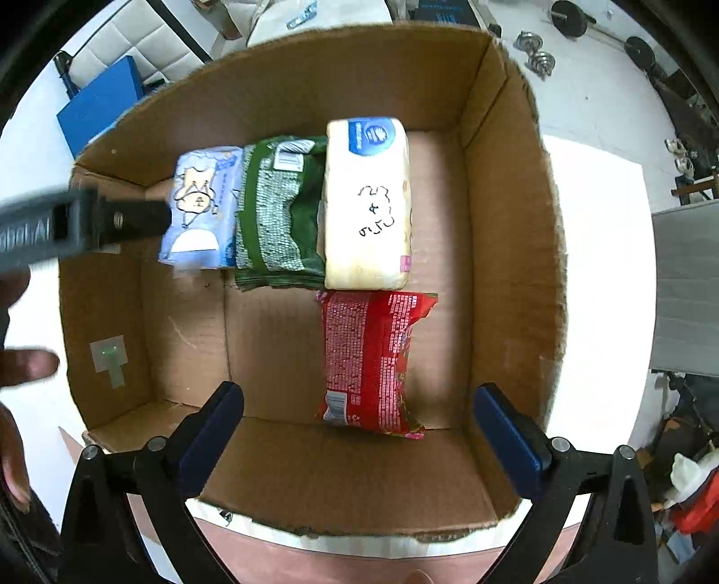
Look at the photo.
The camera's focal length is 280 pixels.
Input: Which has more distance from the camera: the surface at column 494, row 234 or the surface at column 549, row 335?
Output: The surface at column 494, row 234.
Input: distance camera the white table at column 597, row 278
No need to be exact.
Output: 18 centimeters.
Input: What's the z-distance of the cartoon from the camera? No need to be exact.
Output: 18 centimeters.
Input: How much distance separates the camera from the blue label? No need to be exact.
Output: 13 centimeters.
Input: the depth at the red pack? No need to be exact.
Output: 17 centimeters.
